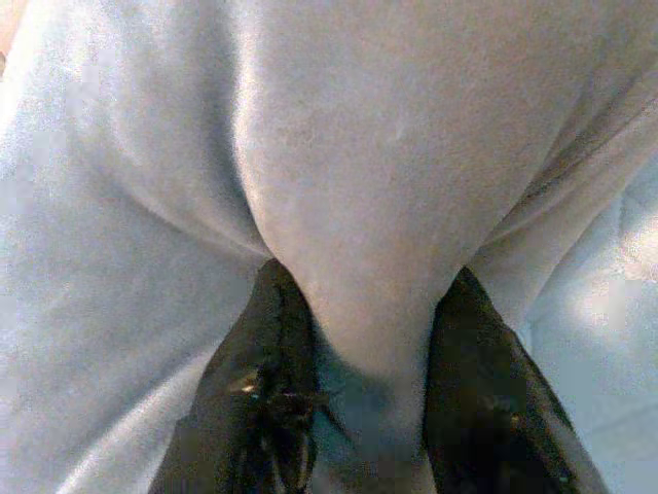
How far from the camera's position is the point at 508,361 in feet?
0.20

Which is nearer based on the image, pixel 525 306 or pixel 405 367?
pixel 405 367

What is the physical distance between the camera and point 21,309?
0.10m

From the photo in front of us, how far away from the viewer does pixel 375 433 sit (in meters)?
0.07

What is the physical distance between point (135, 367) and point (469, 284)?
0.08 metres

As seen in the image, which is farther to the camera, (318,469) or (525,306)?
(525,306)

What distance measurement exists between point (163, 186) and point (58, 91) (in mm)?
34

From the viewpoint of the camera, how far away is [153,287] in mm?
98

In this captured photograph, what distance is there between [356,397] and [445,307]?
0.02 meters

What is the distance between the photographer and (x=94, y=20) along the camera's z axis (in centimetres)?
8.1

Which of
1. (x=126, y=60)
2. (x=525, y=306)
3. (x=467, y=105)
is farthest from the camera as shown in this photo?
(x=525, y=306)

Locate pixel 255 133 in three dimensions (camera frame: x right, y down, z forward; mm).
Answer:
(-12, -18, 67)

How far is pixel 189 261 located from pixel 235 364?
39 mm

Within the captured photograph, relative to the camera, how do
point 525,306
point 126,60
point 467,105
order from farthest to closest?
point 525,306 > point 126,60 > point 467,105

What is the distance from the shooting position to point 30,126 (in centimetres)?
9.5

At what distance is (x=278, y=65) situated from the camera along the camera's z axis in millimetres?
63

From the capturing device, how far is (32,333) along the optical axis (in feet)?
0.32

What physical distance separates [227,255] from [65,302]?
4.2 centimetres

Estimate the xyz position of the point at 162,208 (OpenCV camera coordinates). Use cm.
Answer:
(-3.5, -0.8, 8.9)

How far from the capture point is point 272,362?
0.204ft

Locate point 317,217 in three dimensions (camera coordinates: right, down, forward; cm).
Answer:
(-0.2, -0.4, 6.5)

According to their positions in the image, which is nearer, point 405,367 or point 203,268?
point 405,367
